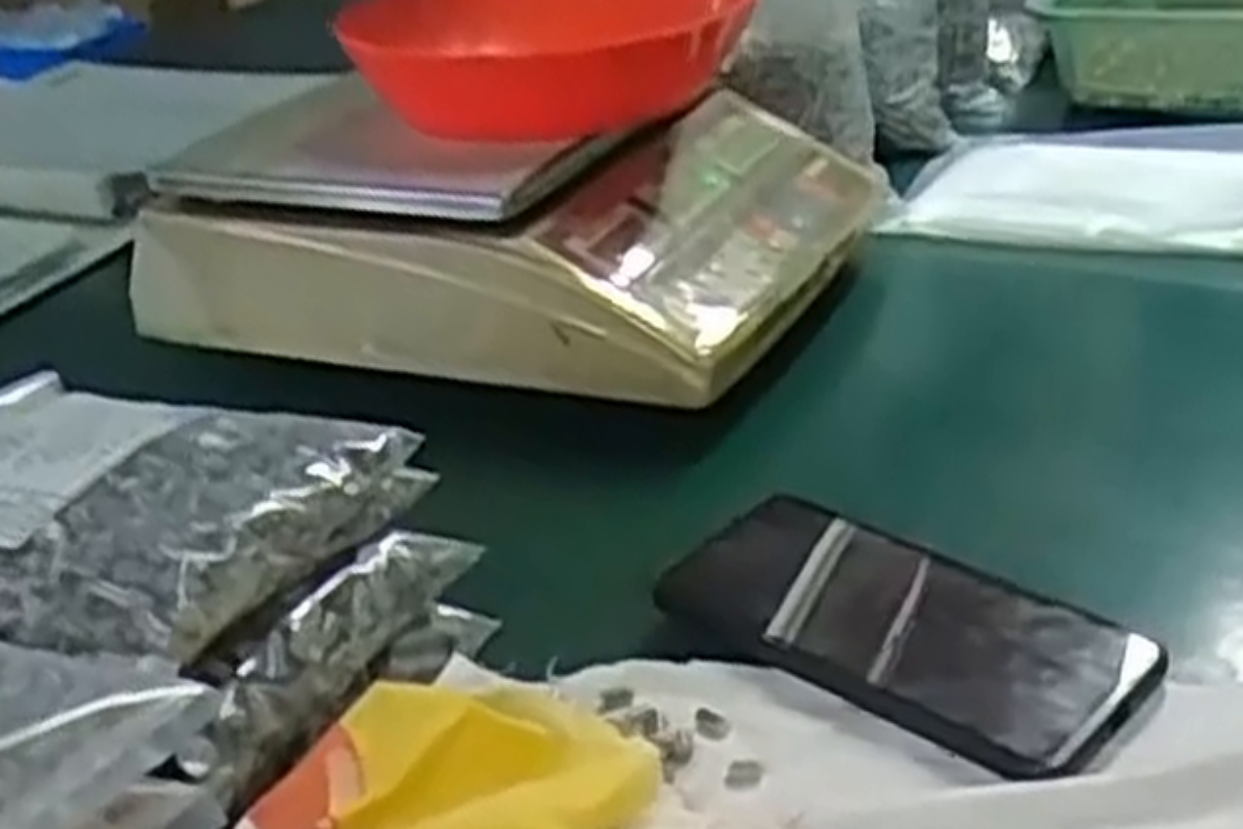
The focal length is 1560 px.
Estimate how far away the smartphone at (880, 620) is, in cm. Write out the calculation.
Edge pixels: (705, 540), (1119, 731)
Actual span parallel to the image plane ≈ 15.5 cm
Apparent span = √((1119 − 705)² + (731 − 540)²) = 456 px
Depth = focal length × actual span / apparent span = 1560 × 15.5 / 456 = 53.0 cm
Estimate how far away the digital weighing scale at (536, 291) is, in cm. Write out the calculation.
Edge pixels: (137, 333), (883, 192)
Actual span parallel to the image plane ≈ 40.8 cm
Apparent span = √((883 − 137)² + (333 − 192)²) = 759 px
Depth = focal length × actual span / apparent span = 1560 × 40.8 / 759 = 83.9 cm
